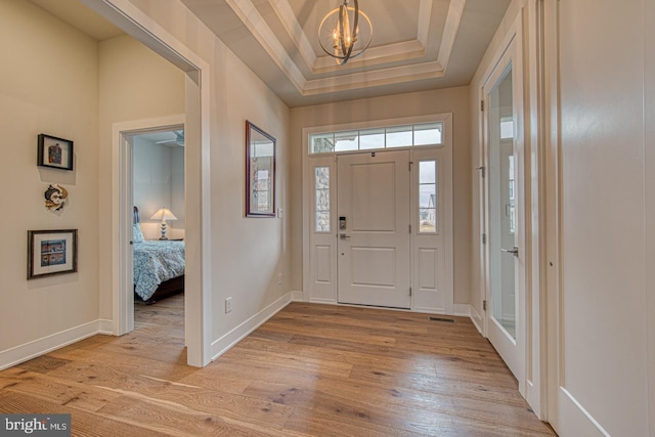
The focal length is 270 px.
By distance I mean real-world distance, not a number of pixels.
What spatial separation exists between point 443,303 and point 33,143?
13.8 ft

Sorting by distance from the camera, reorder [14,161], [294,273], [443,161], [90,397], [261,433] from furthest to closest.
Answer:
[294,273] → [443,161] → [14,161] → [90,397] → [261,433]

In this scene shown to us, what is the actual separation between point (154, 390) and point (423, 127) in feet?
11.5

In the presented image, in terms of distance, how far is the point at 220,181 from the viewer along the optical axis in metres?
2.25

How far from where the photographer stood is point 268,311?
3.02 meters

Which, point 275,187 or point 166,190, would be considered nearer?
point 275,187

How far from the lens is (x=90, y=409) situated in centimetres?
154

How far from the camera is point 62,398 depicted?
5.36 ft

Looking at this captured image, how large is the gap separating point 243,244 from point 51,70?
2.24 m

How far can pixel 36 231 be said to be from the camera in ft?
7.23

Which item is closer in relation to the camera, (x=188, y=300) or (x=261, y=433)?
(x=261, y=433)

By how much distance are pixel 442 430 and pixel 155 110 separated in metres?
3.34

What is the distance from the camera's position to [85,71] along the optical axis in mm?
2596

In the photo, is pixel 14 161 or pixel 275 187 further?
pixel 275 187

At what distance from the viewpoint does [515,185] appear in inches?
71.8

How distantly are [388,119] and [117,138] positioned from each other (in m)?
2.92

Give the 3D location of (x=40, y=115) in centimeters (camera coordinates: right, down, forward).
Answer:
(-243, -87, 225)

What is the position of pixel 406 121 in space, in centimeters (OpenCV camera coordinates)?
(95, -116, 318)

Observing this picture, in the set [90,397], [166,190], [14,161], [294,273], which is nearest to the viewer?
[90,397]

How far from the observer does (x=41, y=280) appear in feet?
7.37

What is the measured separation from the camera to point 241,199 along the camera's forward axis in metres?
2.54

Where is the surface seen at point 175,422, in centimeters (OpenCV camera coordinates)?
(-83, 111, 145)

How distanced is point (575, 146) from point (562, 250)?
51 centimetres
